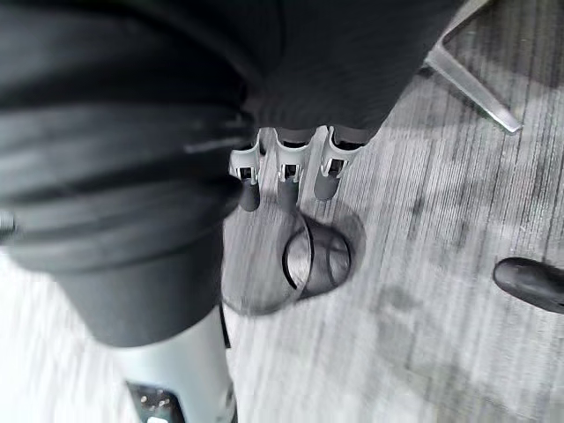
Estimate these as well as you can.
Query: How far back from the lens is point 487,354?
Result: about 46 centimetres
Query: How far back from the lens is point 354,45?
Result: about 5 centimetres
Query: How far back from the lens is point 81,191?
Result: about 4 centimetres
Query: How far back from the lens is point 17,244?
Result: about 5 centimetres
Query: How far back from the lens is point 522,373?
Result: about 43 centimetres
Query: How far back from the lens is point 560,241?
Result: about 42 centimetres
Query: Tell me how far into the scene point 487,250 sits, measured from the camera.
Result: about 47 centimetres
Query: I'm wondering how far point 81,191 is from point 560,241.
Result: about 62 centimetres
